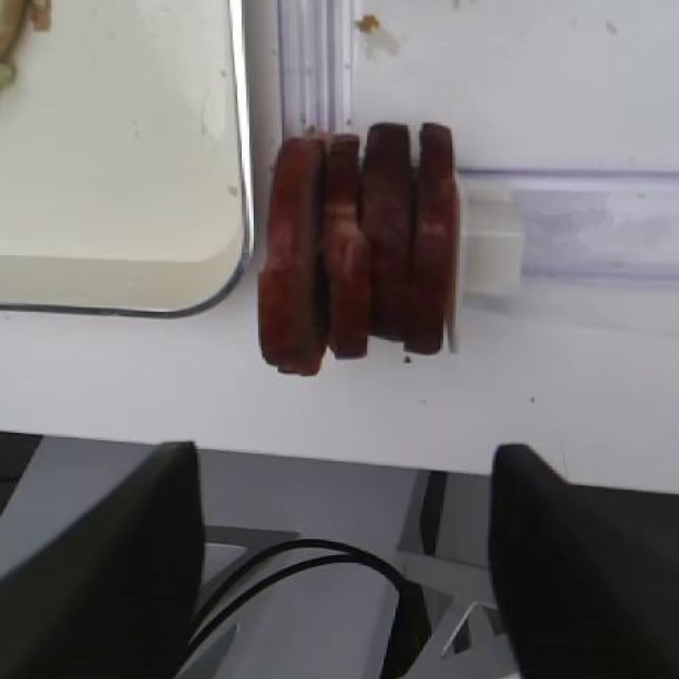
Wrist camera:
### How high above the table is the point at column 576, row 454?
0.0cm

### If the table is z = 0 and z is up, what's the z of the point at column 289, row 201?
6.6cm

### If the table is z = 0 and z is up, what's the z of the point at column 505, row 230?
4.4cm

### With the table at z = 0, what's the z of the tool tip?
12.4cm

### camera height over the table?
22.5cm

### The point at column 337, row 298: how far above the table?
6.0cm

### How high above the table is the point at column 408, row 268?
5.7cm

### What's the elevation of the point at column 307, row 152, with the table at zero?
5.2cm

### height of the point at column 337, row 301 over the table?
5.9cm

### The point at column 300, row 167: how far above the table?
5.8cm

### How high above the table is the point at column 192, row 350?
0.0cm

